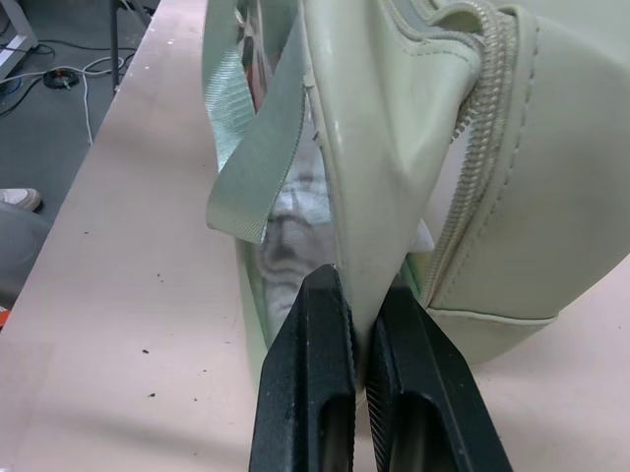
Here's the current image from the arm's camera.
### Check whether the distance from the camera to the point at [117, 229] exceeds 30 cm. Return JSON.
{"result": false}

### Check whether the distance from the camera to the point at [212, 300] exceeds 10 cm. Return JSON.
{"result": true}

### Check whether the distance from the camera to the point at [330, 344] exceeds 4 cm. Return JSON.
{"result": true}

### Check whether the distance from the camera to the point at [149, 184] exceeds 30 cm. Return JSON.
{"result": false}

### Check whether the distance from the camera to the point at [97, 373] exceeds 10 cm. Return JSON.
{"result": true}

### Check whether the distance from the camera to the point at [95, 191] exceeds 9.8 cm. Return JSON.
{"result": true}

